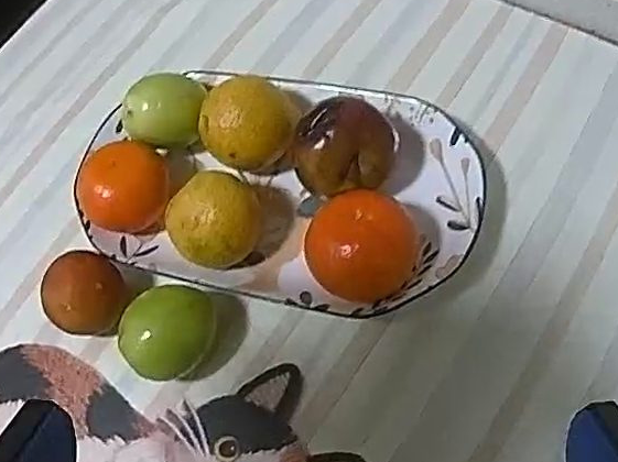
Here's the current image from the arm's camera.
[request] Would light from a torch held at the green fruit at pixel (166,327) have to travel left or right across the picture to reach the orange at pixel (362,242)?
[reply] right
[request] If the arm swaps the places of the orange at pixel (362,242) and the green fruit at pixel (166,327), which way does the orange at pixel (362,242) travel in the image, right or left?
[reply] left
